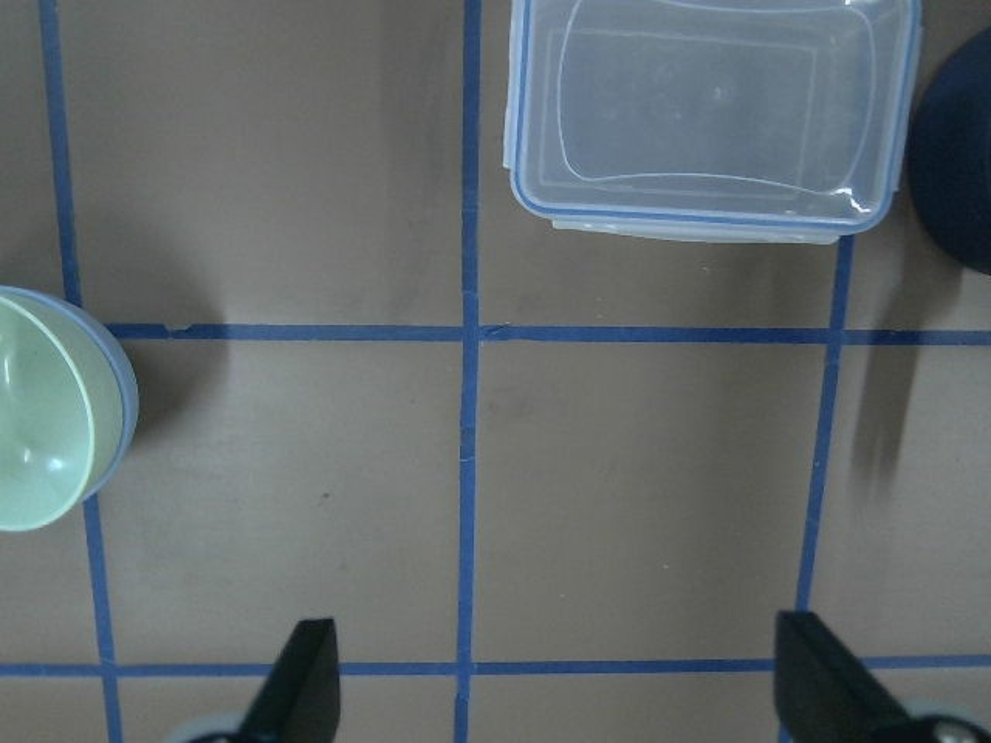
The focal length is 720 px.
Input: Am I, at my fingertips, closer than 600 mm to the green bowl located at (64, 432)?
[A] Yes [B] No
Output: [A] Yes
